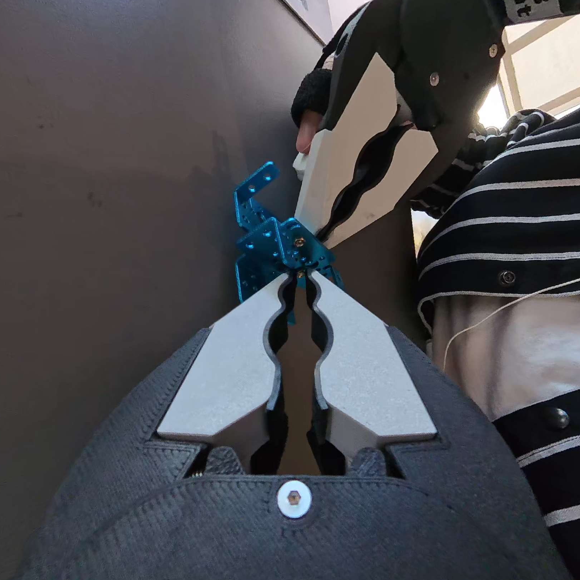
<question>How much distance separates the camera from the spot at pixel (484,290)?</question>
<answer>approx. 0.225 m</answer>
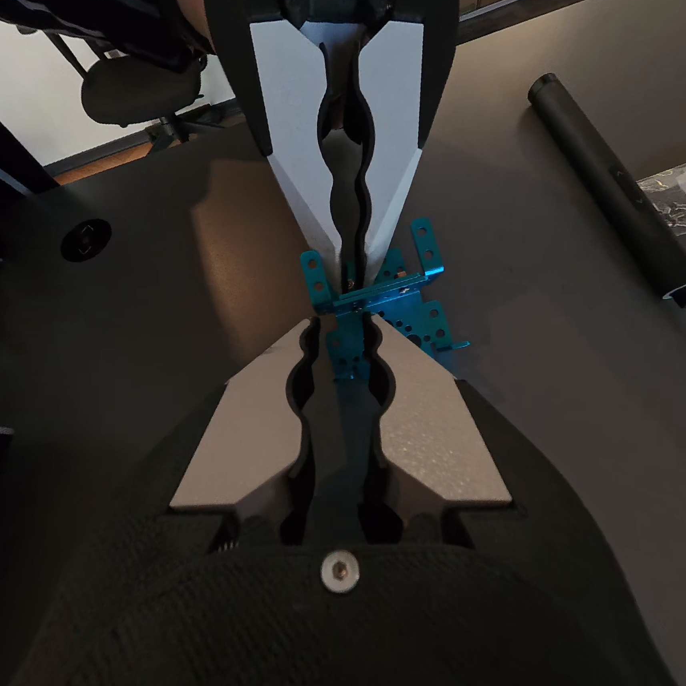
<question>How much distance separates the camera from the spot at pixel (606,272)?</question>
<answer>approx. 0.160 m</answer>
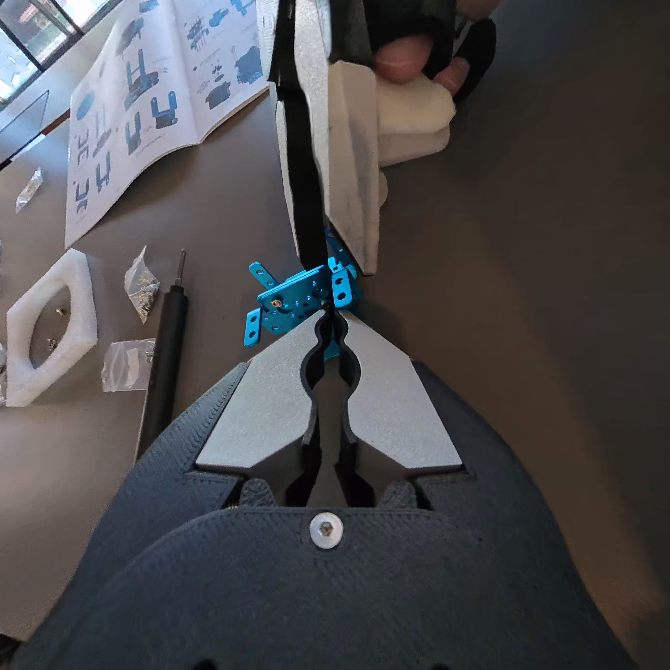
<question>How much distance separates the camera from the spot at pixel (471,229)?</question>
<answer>approx. 0.146 m</answer>
